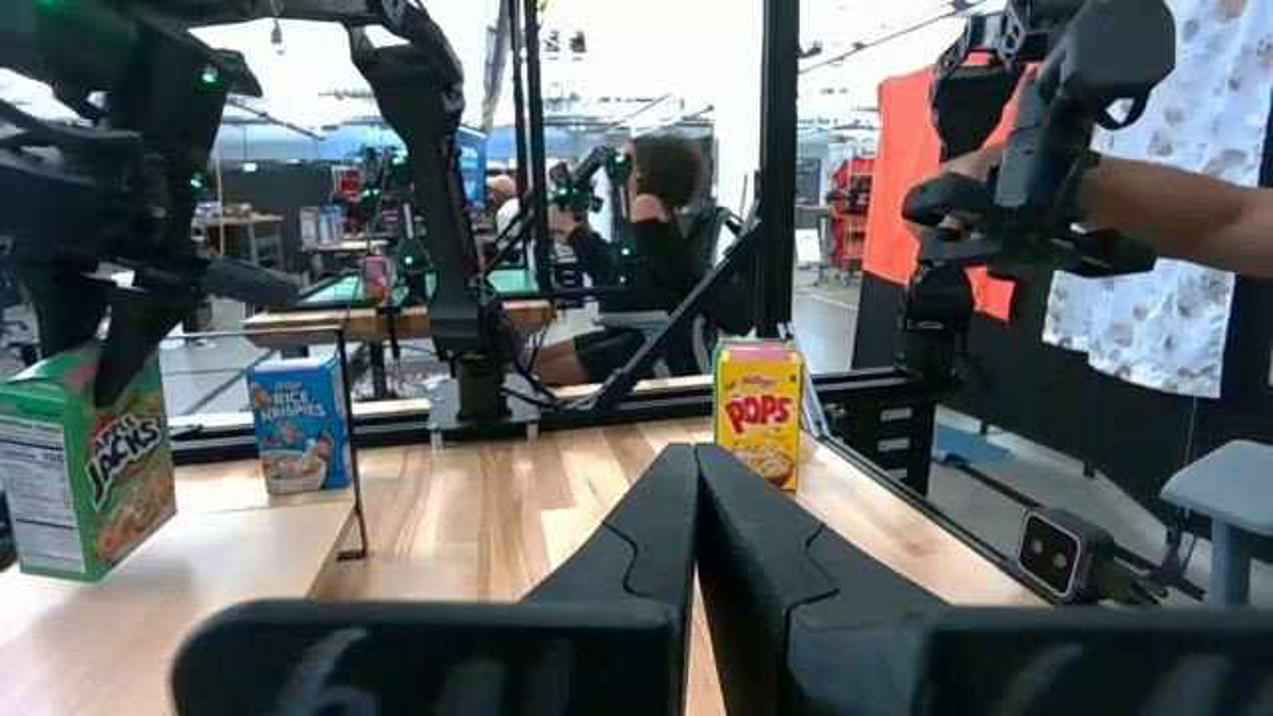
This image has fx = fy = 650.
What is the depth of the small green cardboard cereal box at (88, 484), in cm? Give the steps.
Real size ≈ 13.5 cm
Opposite edges: (70, 350), (101, 578)
Size in pixels = √((101 − 70)² + (578 − 350)²) = 230 px
Depth = focal length × real size / size in pixels = 650 × 13.5 / 230 = 38.2 cm
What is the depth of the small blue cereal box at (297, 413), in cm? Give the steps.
Real size ≈ 10.3 cm
Opposite edges: (292, 358), (306, 489)
Size in pixels = √((306 − 292)² + (489 − 358)²) = 132 px
Depth = focal length × real size / size in pixels = 650 × 10.3 / 132 = 50.7 cm
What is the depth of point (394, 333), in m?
1.674
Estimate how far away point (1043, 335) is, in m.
2.392
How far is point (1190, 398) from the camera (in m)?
1.821
